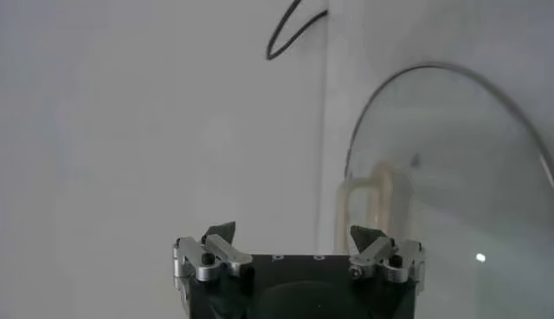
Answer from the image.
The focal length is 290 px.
Question: What's the camera depth reading for point x=35, y=81? Measure in centimetres.
Answer: ~41.1 centimetres

Question: How far away does point x=152, y=127 sit from the point where this was shot? Measure in centimetres.
Answer: ~44.9 centimetres

Question: How much more remote from the camera is point x=318, y=246 than point x=110, y=94? Measure in centimetres.
Answer: ~6.9 centimetres

Question: Judging by depth only, is point x=433, y=175 nearer to the viewer than point x=31, y=166? Return a boolean.
Answer: true

Question: What's the range from the camera to point x=64, y=302? Measure in centimetres.
Answer: ~46.1 centimetres

